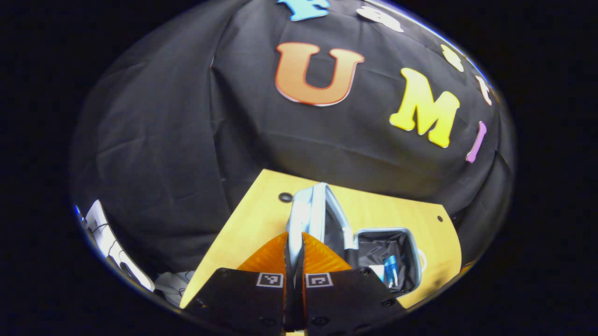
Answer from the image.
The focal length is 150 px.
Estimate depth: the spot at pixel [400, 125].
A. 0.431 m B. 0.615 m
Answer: A
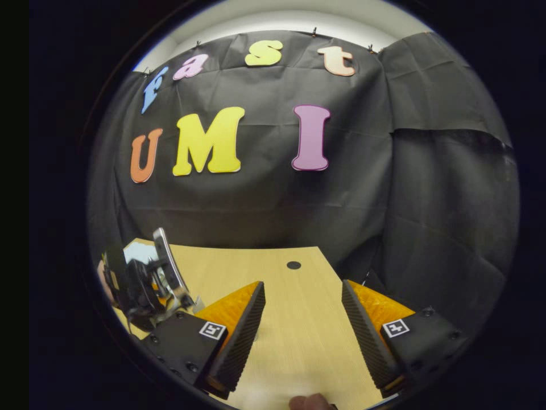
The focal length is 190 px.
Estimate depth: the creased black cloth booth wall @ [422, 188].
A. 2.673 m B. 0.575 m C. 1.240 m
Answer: B
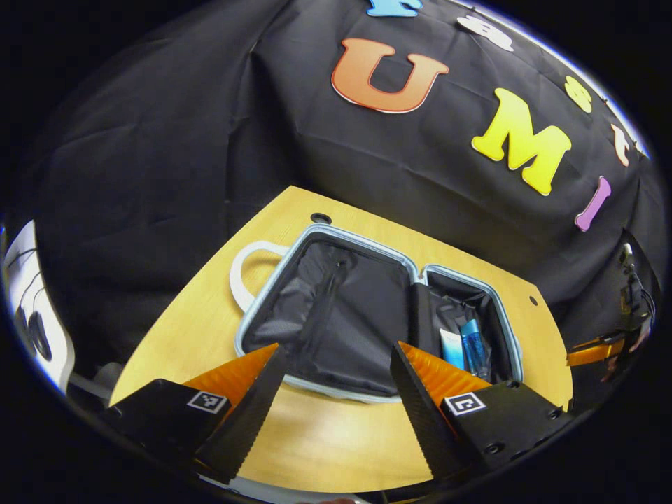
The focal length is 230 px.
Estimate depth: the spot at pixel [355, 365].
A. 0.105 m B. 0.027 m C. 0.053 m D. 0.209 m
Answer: D
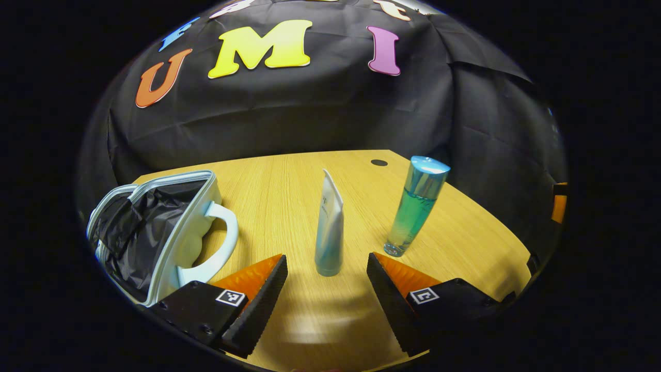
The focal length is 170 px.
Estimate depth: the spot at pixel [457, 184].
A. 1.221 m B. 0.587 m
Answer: B
